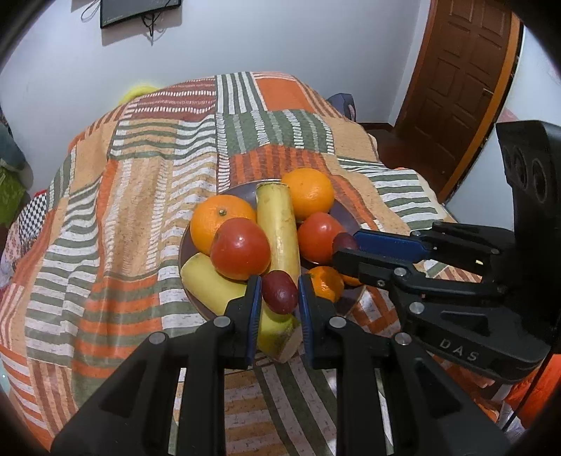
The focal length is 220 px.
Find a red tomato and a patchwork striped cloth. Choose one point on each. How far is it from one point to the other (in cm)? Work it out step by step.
Red tomato: pixel (240, 249), depth ≈ 13.9 cm
Patchwork striped cloth: pixel (114, 211), depth ≈ 20.0 cm
Offset across the image ≈ 17.7 cm
Depth offset = 20.0 - 13.9 = 6.1 cm
Total distance = sqrt(offset across the image^2 + depth offset^2) = sqrt(17.7^2 + 6.1^2) = 18.7 cm
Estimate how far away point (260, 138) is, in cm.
33.2
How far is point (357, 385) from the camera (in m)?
0.05
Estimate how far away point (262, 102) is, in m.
0.40
